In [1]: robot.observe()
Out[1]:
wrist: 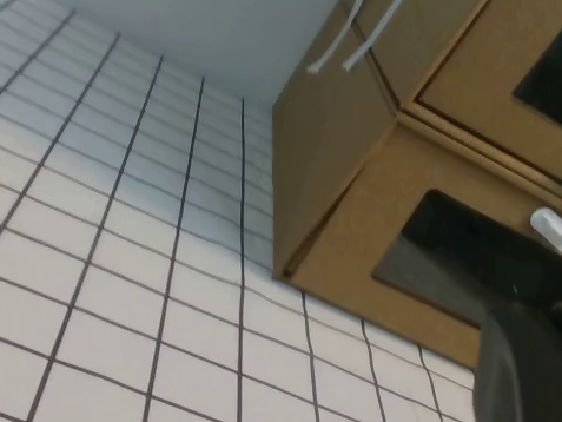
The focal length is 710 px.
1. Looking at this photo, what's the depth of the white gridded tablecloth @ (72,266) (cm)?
31.4 cm
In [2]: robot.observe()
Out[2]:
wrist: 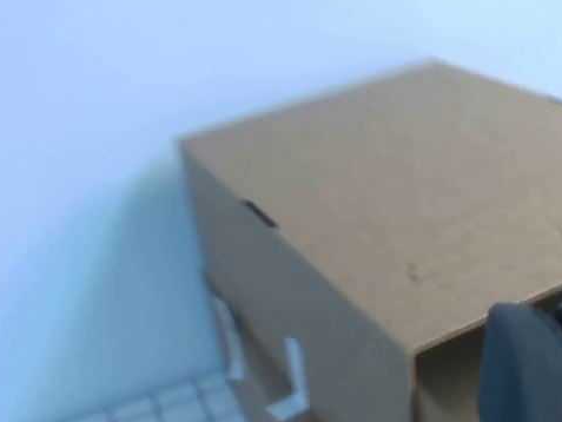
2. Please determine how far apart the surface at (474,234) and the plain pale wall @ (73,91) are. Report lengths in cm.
33.2 cm
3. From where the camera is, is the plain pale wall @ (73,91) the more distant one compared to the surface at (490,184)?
yes
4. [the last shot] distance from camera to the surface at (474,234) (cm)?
38.5 cm
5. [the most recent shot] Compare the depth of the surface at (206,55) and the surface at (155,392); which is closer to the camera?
the surface at (206,55)
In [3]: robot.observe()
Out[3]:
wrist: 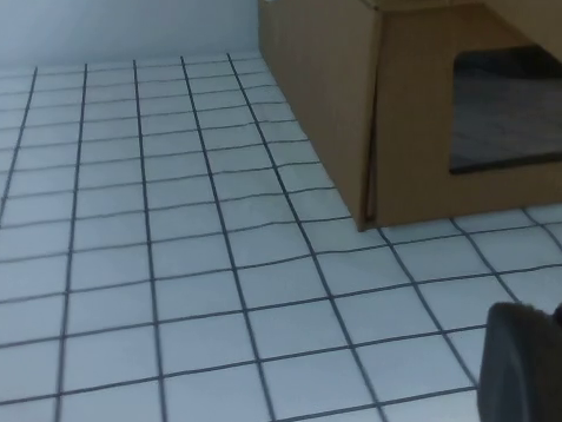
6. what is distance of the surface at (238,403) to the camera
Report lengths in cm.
27.5 cm
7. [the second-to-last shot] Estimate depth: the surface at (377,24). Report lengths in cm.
61.9 cm
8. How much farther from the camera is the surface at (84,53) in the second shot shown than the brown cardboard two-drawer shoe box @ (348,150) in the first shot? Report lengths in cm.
13.6 cm
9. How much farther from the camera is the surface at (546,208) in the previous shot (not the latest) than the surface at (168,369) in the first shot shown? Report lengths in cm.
10.3 cm
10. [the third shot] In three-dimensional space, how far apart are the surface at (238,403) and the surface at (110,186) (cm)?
18.8 cm
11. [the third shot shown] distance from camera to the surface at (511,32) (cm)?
33.6 cm
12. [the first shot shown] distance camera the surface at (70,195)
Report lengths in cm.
35.7 cm
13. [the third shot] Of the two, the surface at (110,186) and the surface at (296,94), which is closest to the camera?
the surface at (110,186)
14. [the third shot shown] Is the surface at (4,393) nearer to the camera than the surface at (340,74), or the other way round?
the surface at (4,393)
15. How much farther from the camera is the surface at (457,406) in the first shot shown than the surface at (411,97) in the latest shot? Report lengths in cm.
6.5 cm
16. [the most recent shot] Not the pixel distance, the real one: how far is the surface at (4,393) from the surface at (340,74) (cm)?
22.0 cm
